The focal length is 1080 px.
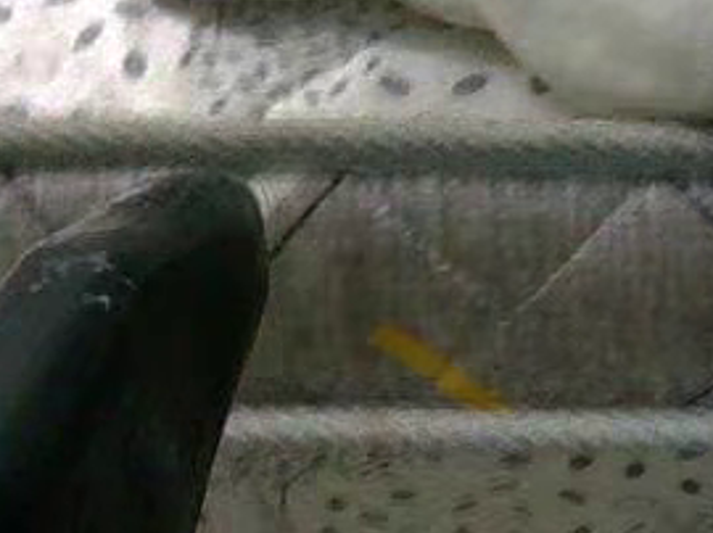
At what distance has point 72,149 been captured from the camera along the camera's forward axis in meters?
0.240

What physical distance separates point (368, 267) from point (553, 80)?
0.187 feet

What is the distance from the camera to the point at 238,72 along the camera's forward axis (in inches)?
9.75

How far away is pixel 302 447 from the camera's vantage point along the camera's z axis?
264 mm

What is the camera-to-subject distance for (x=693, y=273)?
0.733 ft

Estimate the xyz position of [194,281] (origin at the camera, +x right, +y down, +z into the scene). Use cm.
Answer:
(-1.2, 0.1, 8.8)

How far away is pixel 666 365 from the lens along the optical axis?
0.780 feet

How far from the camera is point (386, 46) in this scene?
0.804ft

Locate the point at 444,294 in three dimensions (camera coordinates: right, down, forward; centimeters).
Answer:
(2.0, 0.6, 23.7)

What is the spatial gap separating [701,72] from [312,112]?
0.280 feet

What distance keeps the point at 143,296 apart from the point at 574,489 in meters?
0.220

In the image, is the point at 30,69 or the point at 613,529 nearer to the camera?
the point at 30,69

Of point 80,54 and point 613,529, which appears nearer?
point 80,54

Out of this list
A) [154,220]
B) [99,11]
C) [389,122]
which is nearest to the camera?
[154,220]

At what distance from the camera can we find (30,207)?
9.57 inches

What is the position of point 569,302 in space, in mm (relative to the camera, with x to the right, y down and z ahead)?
(47, 8, 233)

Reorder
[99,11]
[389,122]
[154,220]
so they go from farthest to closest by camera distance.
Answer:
1. [99,11]
2. [389,122]
3. [154,220]

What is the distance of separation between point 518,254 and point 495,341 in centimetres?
2.3

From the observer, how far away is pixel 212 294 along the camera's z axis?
93 mm

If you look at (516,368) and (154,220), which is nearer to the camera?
(154,220)

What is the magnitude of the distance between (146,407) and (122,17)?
203mm

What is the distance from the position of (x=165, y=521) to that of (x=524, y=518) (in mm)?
221

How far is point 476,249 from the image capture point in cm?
23.1
